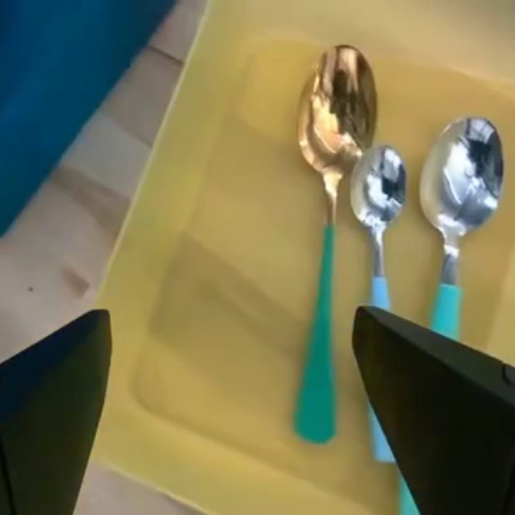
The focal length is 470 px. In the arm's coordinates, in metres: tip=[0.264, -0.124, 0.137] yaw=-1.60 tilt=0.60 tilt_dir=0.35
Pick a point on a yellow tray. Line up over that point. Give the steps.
Yellow tray: pixel (216, 329)
Going straight down, the gripper lands at: (288, 342)
Gap right in the image ~ -0.038 m
Gap up in the image ~ 0.006 m
Image right, in the arm's axes = (cos(yaw), sin(yaw)) = (cos(-1.60), sin(-1.60)) = (-0.029, -1.000)
Image up, in the arm's axes = (-sin(yaw), cos(yaw)) = (1.000, -0.029)
Move = gap right * image right + gap up * image up = -0.038 * (-0.029, -1.000) + 0.006 * (1.000, -0.029) = (0.007, 0.038) m
New position = tip + move = (0.264, -0.124) + (0.007, 0.038) = (0.271, -0.086) m
Distance to move = sqrt(0.007**2 + 0.038**2) = 0.039 m
Lined up to begin with (within 0.02 m)? 0.039 >= 0.02, so no
